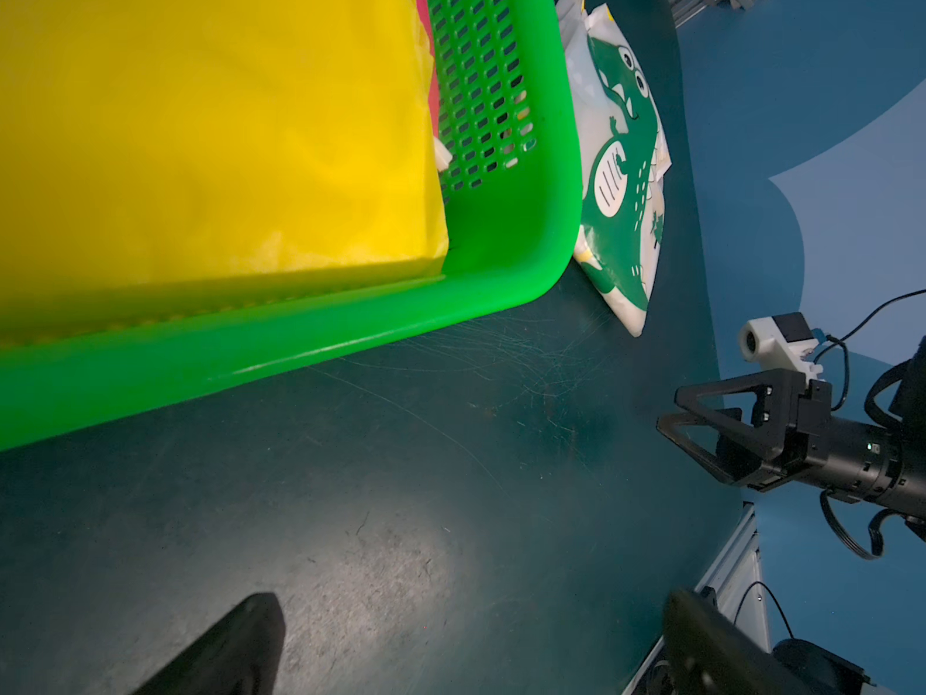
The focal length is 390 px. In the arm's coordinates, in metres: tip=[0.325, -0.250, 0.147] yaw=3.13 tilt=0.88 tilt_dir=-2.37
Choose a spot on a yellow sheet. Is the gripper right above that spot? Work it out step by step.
Yellow sheet: at (176, 155)
Where the gripper would land: (303, 487)
Gap right in the picture ≈ -0.062 m
Gap up in the picture ≈ 0.101 m
Picture right, in the arm's axes = (cos(yaw), sin(yaw)) = (cos(3.13), sin(3.13)) = (-1.000, 0.012)
Picture up, in the arm's axes = (-sin(yaw), cos(yaw)) = (-0.012, -1.000)
Move = gap right × picture right + gap up × picture up = -0.062 × (-1.000, 0.012) + 0.101 × (-0.012, -1.000) = (0.061, -0.102) m
New position = tip + move = (0.325, -0.250) + (0.061, -0.102) = (0.386, -0.352) m
Distance to move = √(0.061² + (-0.102)²) = 0.119 m
Lined up (within 0.02 m)? 0.119 ≥ 0.02, so no
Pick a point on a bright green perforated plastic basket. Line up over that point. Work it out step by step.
Bright green perforated plastic basket: at (64, 391)
Where the gripper would land: (303, 487)
Gap right in the picture ≈ -0.077 m
Gap up in the picture ≈ 0.042 m
Picture right, in the arm's axes = (cos(yaw), sin(yaw)) = (cos(3.13), sin(3.13)) = (-1.000, 0.012)
Picture up, in the arm's axes = (-sin(yaw), cos(yaw)) = (-0.012, -1.000)
Move = gap right × picture right + gap up × picture up = -0.077 × (-1.000, 0.012) + 0.042 × (-0.012, -1.000) = (0.076, -0.043) m
New position = tip + move = (0.325, -0.250) + (0.076, -0.043) = (0.401, -0.293) m
Distance to move = √(0.076² + (-0.043)²) = 0.087 m
Lined up to begin with (within 0.02 m)? 0.087 ≥ 0.02, so no
